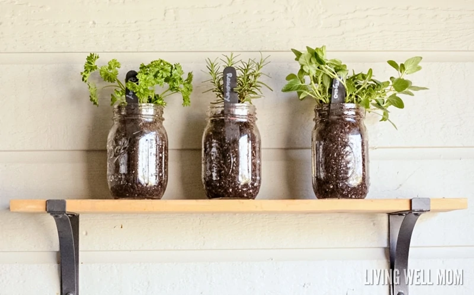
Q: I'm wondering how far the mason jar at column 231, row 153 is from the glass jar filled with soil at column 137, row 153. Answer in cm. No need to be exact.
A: 13 cm or so.
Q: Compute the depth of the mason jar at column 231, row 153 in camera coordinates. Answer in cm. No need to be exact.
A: 108 cm, roughly.
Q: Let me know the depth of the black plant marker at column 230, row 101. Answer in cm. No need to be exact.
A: That's 110 cm.
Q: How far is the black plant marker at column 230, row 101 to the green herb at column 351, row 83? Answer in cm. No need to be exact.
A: Best guess: 17 cm.
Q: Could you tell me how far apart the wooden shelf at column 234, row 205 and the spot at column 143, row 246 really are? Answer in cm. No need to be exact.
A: ~18 cm
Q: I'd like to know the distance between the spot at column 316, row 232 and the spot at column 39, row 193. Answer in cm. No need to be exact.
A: Best guess: 40 cm.
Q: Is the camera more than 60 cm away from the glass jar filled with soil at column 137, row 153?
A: Yep
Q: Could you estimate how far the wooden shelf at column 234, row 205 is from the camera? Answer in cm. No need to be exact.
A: 105 cm from the camera.
